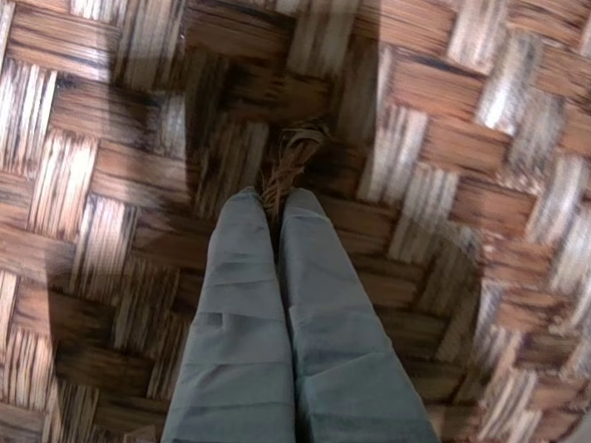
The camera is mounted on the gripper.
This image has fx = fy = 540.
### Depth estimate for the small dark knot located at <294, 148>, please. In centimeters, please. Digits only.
13.1

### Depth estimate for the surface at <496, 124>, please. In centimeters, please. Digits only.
14.3

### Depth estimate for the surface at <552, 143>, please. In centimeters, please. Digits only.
14.8

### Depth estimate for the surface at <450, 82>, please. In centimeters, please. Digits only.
13.7

